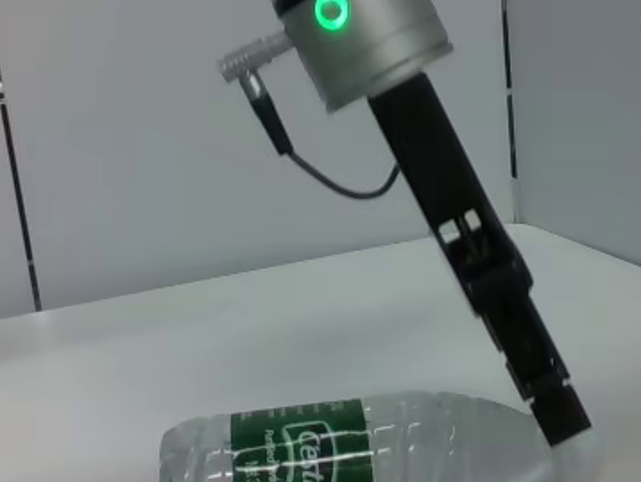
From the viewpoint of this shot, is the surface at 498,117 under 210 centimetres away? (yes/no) Yes.
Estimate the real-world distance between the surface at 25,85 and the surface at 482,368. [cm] Approx. 41.0 centimetres.
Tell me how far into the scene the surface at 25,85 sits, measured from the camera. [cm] Approx. 81.8 centimetres.
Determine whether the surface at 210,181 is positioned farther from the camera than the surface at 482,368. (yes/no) Yes.
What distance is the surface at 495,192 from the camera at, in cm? Approx. 93.5 centimetres.
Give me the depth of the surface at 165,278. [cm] Approx. 87.9 centimetres.
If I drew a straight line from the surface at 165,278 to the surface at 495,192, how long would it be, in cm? Approx. 29.0 centimetres.
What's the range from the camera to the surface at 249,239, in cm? Approx. 89.0 centimetres.
